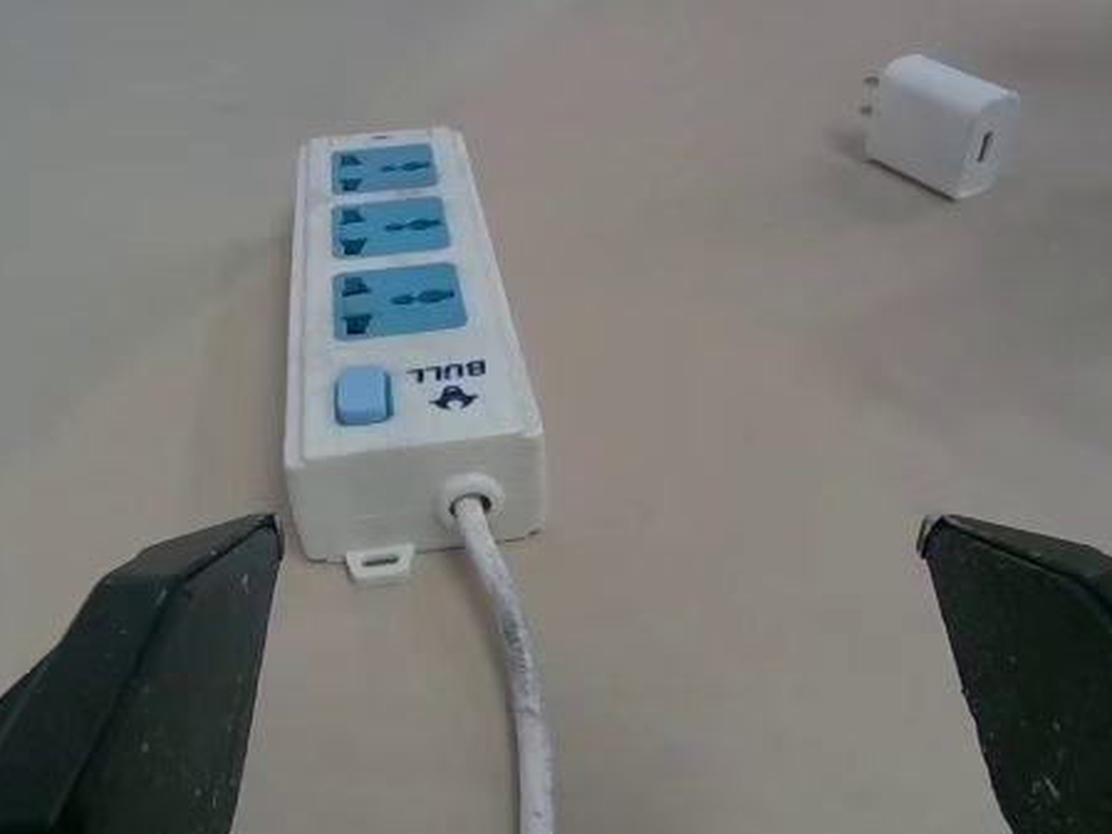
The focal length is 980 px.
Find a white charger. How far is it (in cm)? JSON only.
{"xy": [942, 127], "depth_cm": 31.3}
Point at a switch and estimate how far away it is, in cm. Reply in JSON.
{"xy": [365, 399], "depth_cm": 19.2}
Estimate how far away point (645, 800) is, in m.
0.161
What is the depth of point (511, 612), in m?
0.182
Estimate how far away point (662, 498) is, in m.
0.219
